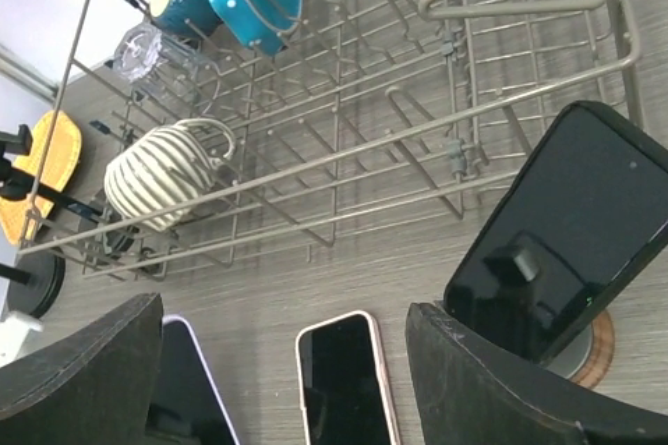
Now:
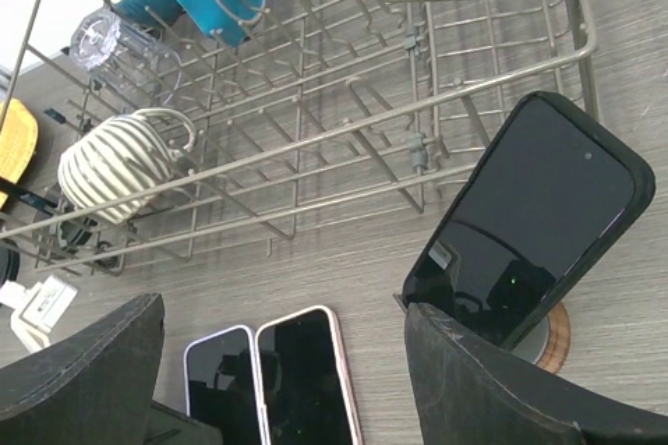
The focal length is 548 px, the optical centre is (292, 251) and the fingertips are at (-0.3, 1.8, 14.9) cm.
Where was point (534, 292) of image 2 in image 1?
[580, 298]
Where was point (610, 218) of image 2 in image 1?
[657, 225]
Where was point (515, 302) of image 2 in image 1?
[560, 307]
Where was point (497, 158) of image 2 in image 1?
[539, 166]
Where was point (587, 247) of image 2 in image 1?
[635, 253]
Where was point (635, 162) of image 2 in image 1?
out of view
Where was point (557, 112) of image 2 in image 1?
[600, 121]
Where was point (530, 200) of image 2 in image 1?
[574, 207]
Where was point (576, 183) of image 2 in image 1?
[621, 191]
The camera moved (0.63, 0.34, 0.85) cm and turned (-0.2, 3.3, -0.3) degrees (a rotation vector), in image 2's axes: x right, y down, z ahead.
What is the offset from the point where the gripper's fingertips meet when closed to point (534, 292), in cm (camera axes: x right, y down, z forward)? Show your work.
Match in image 1: (580, 298)
Lens distortion: small
Without the rotation = (580, 298) rotated by (0.2, -3.3, 0.3) degrees = (541, 296)
Disparity in x = 541 - 534 = 7 px, too small to triangulate
Estimated depth ≈ 26.0 cm
Right of the camera = (x - centre x) × depth / focal length = (534 - 292) × 26.0 / 548 = 11.5 cm
Down from the camera = (y - centre y) × depth / focal length = (292 - 251) × 26.0 / 548 = 1.9 cm
Offset = (right, down, depth) - fingertips = (11.5, 1.9, 26.0) - (-0.3, 1.8, 14.9) = (11.8, 0.1, 11.1) cm
Between the fingers? no
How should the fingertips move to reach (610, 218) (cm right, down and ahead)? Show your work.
Match in image 1: (657, 225)
Lens distortion: small
Without the rotation = (657, 225) rotated by (0.2, -3.3, 0.3) degrees = (613, 226)
Disparity in y = 226 - 218 = 8 px, too small to triangulate
Estimated depth ≈ 22.5 cm
Right of the camera ≈ 13.2 cm
Down from the camera ≈ -1.4 cm
Offset = (right, down, depth) - fingertips = (13.2, -1.4, 22.5) - (-0.3, 1.8, 14.9) = (13.5, -3.2, 7.6) cm
Between the fingers? no
